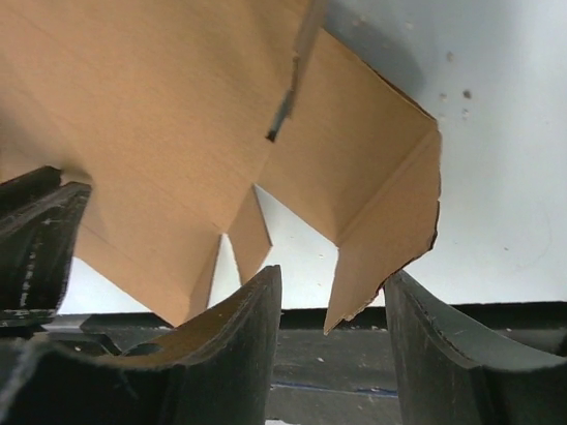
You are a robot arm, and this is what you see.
### Compared with the jaws, is the paper box at <156, 115> on the left or the right?
left

### State the distance between the gripper fingertips and the black strip at <331, 341>. Give it in cm. Digits only.
13.1

### Along the approach direction, how far is the paper box at <156, 115> past the fingertips? Give it in cm. Digits only.
9.5

